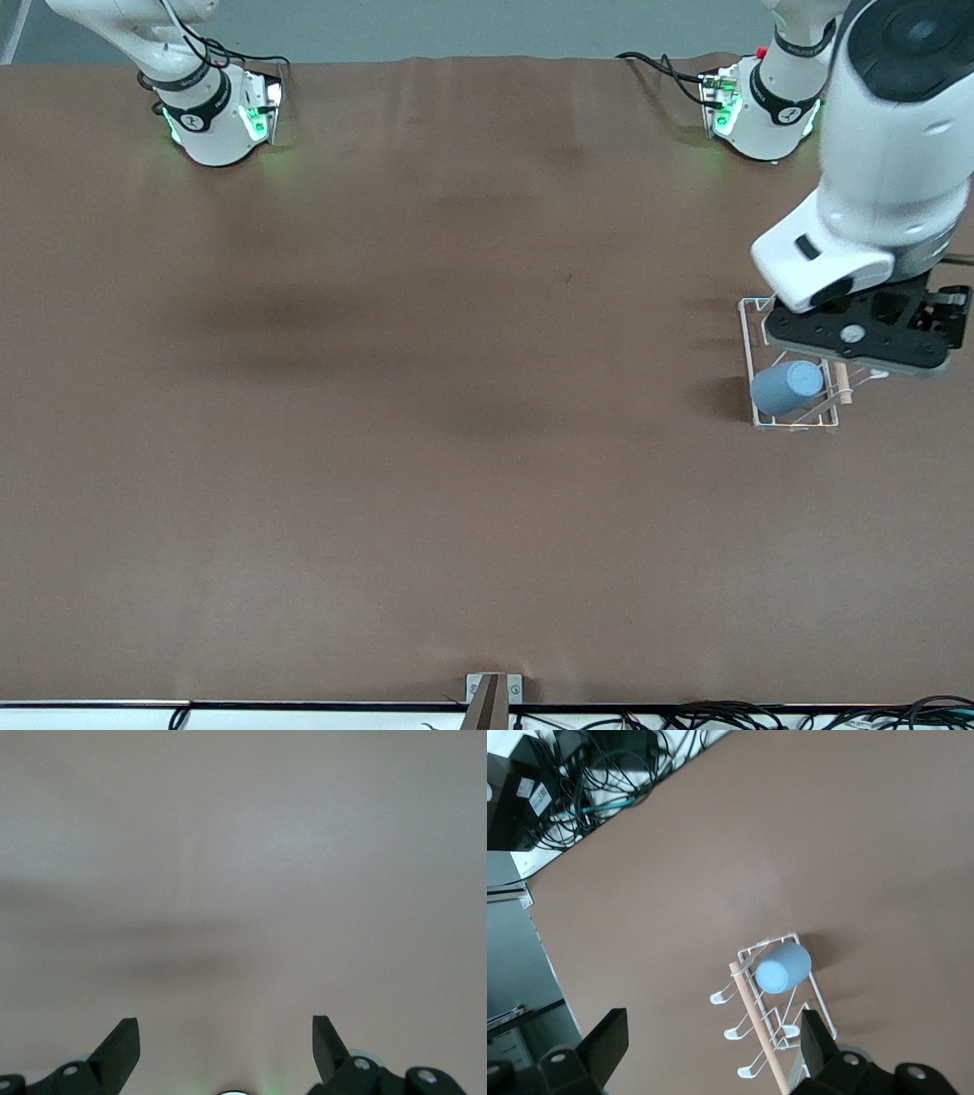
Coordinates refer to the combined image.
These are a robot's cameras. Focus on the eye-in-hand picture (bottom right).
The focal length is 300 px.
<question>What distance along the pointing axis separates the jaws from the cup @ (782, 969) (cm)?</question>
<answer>27.6 centimetres</answer>
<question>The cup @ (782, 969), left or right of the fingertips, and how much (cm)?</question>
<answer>Right by 8.4 centimetres</answer>
